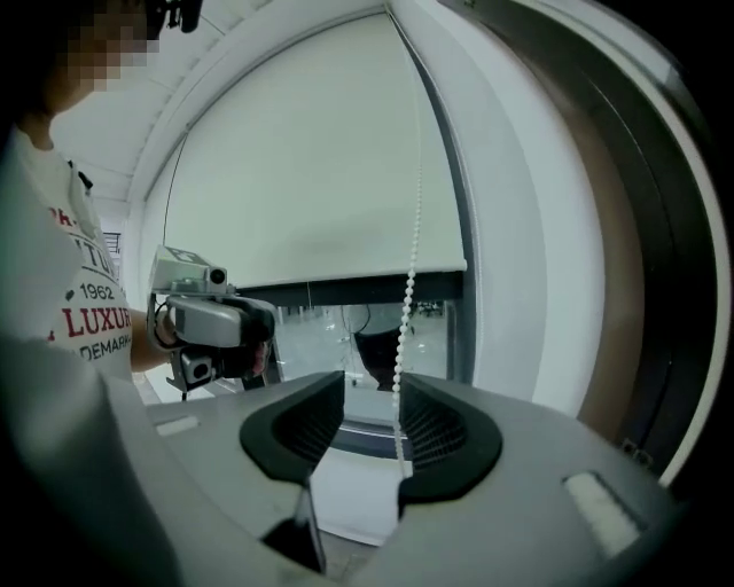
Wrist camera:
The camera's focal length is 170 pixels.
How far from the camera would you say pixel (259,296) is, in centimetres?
Approx. 61.0 cm
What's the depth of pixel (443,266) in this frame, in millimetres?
Approx. 390 mm
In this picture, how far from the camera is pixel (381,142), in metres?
Approx. 0.427 m
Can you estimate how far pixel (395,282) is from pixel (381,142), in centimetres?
Approx. 42.5 cm
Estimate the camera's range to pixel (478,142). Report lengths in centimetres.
Approx. 31.7 cm
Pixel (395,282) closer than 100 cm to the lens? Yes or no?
Yes
